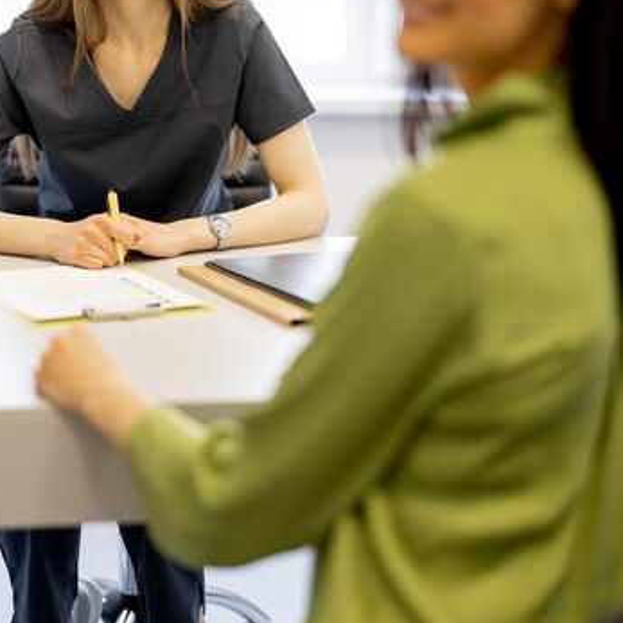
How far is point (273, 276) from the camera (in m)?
1.56
